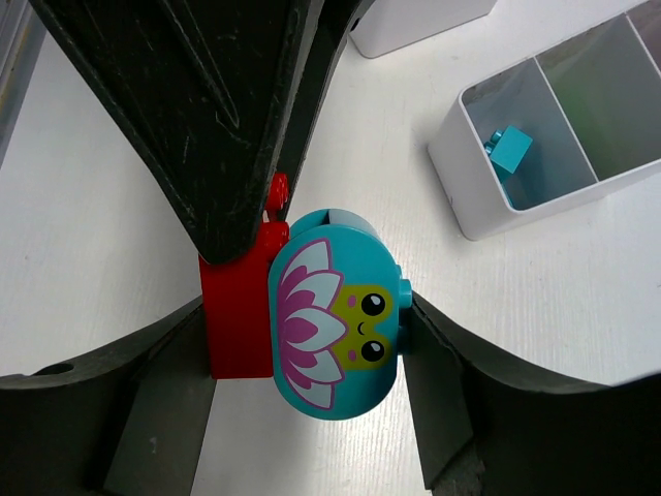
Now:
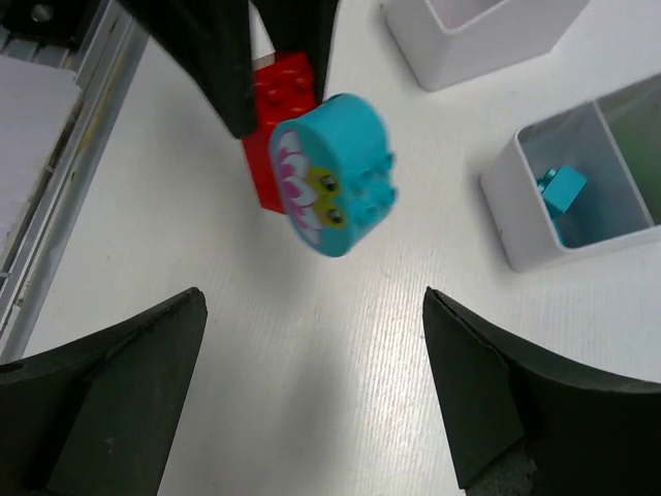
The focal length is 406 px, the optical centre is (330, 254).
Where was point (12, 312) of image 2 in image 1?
out of view
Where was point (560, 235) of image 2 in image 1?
[510, 197]
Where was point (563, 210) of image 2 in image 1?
[511, 171]
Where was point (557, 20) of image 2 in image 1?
out of view
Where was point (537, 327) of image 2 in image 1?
[493, 293]
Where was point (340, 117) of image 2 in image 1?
moved
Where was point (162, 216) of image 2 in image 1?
[87, 208]
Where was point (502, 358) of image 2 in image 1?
on the gripper
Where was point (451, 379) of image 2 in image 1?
on the gripper
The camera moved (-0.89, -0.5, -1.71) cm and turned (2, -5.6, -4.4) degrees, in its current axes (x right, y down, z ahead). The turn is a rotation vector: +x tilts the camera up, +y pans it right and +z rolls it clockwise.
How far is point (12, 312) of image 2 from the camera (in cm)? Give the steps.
In image 1: out of view, so can't triangulate
Estimated depth ≈ 31.1 cm
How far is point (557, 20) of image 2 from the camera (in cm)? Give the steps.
In image 1: out of view, so can't triangulate
Estimated depth ≈ 33.5 cm
